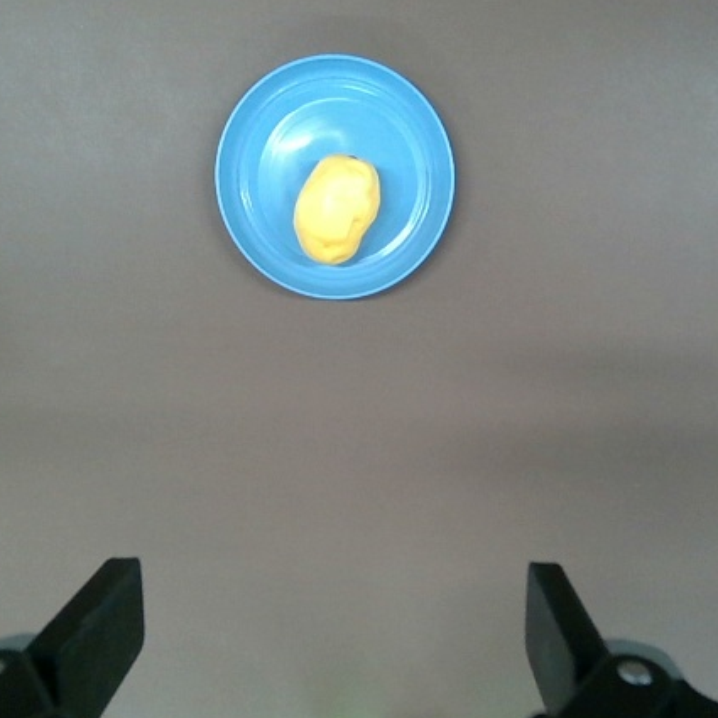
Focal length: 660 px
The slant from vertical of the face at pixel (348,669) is 90 deg.
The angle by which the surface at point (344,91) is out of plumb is 76 deg.
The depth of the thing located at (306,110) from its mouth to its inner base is 15 mm.
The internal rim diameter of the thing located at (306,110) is 187 mm.
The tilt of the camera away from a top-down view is 13 deg.
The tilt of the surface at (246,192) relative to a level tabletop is 19 deg.
